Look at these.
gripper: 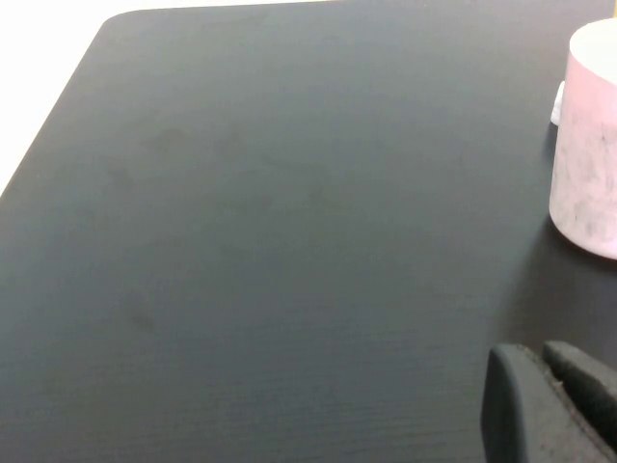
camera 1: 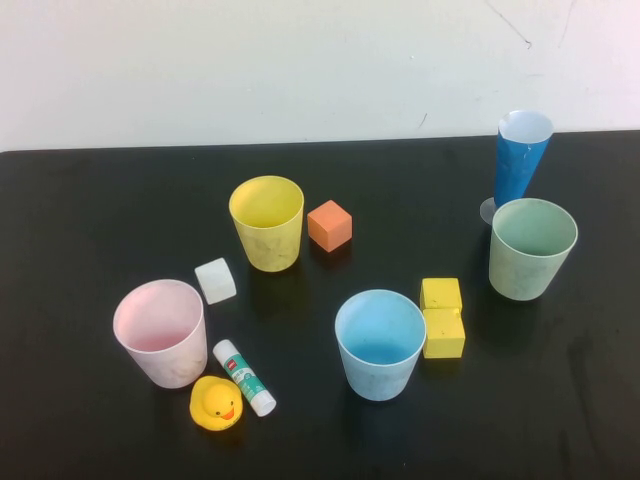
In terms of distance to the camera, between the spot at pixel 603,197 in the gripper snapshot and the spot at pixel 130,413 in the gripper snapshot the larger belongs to the spot at pixel 603,197 in the gripper snapshot.
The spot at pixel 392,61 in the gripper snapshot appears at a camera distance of 18 inches.
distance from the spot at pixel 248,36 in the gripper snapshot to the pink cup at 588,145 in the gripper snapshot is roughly 13 inches
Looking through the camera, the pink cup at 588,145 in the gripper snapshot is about 11 inches away.
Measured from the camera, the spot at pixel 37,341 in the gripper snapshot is 10 inches away.
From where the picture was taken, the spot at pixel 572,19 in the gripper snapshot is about 20 inches away.
